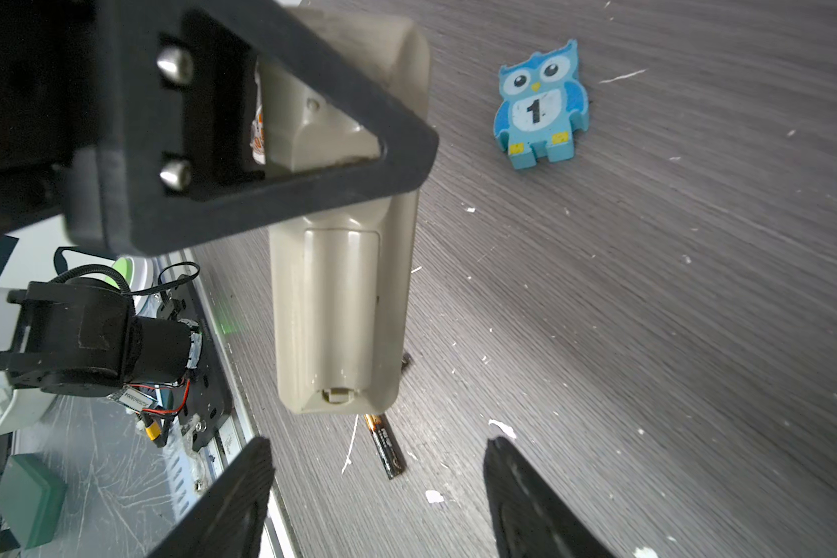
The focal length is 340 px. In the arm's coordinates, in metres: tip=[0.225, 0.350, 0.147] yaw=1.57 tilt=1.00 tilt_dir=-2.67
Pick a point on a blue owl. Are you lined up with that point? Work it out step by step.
Blue owl: at (543, 113)
Going straight down, the gripper lands at: (506, 426)
Error right in the image: about 0.054 m
Error up in the image: about 0.171 m
Image right, in the arm's axes = (cos(yaw), sin(yaw)) = (cos(1.57), sin(1.57)) = (0.001, 1.000)
Image up, in the arm's axes = (-sin(yaw), cos(yaw)) = (-1.000, 0.001)
Move = error right * image right + error up * image up = 0.054 * (0.001, 1.000) + 0.171 * (-1.000, 0.001) = (-0.171, 0.054) m
Target = tip + move = (0.225, 0.350) + (-0.171, 0.054) = (0.054, 0.404) m
Distance to move = sqrt((-0.171)^2 + 0.054^2) = 0.179 m
Lined up (within 0.02 m)? 0.179 >= 0.02, so no
